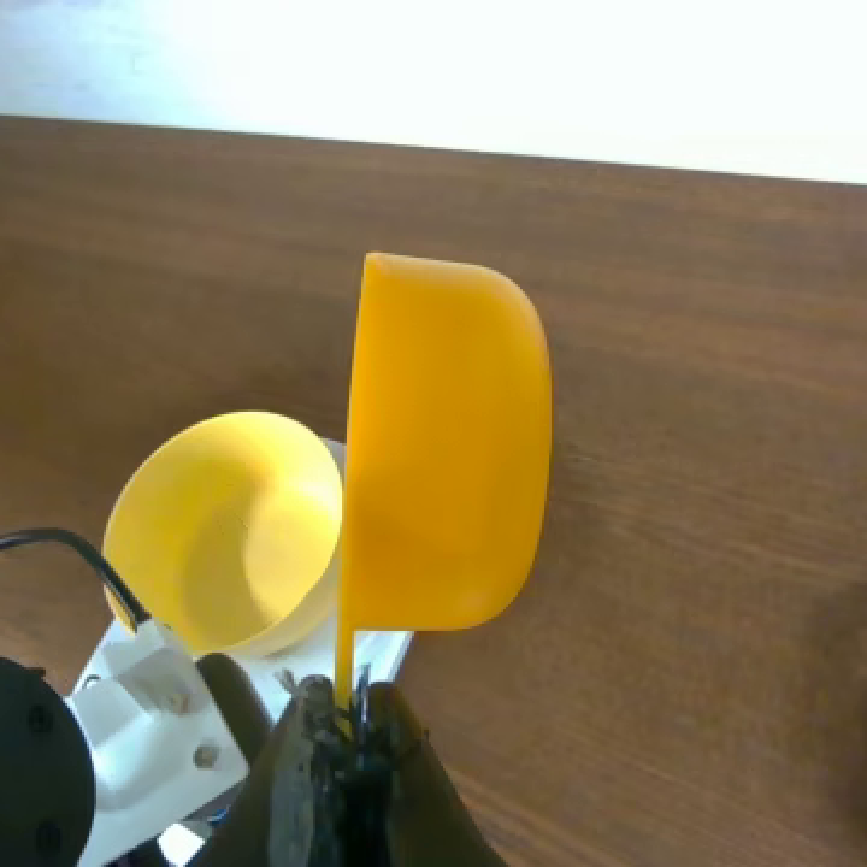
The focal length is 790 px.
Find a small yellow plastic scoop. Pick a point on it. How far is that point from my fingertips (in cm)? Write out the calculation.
Where the fingertips would meet: pixel (357, 719), depth: about 9.5 cm
Small yellow plastic scoop: pixel (449, 434), depth: about 9.9 cm
Forward = object depth - fingertip depth = 9.9 - 9.5 = 0.4 cm
Right of the fingertips: about 1.2 cm
Down from the fingertips: about -3.4 cm
Total distance = sqrt(forward^2 + right^2 + down^2) = sqrt(0.4^2 + 1.2^2 + (-3.4)^2) = 3.6 cm
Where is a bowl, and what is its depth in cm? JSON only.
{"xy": [225, 518], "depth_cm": 40.6}
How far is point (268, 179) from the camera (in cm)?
61.9
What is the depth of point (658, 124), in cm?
47.9
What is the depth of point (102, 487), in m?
0.501
